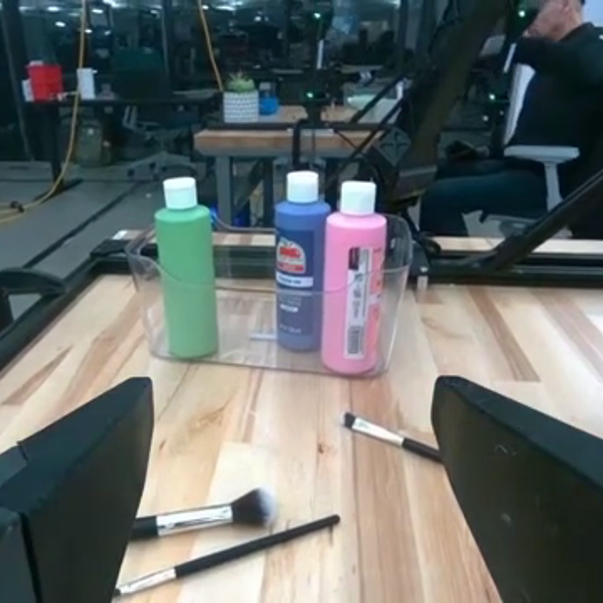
Question: If you use the blue bottle at pixel [304, 211] as a reference, is the green bottle at pixel [185, 218] on the left or the right in the photo?
Answer: left

Question: Which way along the image's horizontal axis does the white cap at pixel [359, 191] need to go to meet the green bottle at pixel [185, 218]? Reply with left or right.
Answer: left

Question: What camera-frame translation would place the blue bottle at pixel [304, 211] exactly where the pink bottle at pixel [355, 233] is (left/right, up/down, forward/back)? Give it in centimetres.
Answer: 3.8 cm right, 2.2 cm down and 2.9 cm back

